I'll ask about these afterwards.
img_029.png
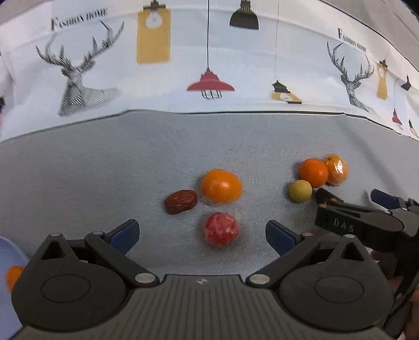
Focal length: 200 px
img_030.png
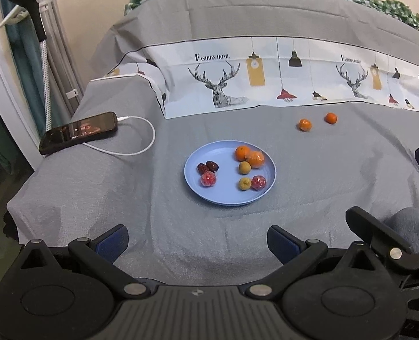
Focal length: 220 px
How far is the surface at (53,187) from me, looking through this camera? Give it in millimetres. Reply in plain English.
Looks like 264mm.
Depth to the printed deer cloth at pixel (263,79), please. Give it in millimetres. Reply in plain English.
Somewhere near 749mm.
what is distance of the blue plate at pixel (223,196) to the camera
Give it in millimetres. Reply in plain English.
I'd estimate 438mm.
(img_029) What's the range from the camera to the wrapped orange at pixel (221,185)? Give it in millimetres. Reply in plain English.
Approximately 183mm.
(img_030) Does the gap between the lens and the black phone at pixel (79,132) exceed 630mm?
No
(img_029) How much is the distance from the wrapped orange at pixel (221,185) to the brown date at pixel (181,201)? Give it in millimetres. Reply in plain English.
I'd say 41mm.
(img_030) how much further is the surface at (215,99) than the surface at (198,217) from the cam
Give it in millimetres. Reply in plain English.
329mm.
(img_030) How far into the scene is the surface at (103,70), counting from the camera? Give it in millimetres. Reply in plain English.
The camera is 733mm from the surface at (103,70).
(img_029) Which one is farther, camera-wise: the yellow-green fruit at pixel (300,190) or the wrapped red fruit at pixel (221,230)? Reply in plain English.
My answer is the yellow-green fruit.
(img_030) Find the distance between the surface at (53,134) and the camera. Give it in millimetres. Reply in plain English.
340mm.
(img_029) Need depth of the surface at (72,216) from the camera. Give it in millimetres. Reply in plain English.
Depth: 175mm.
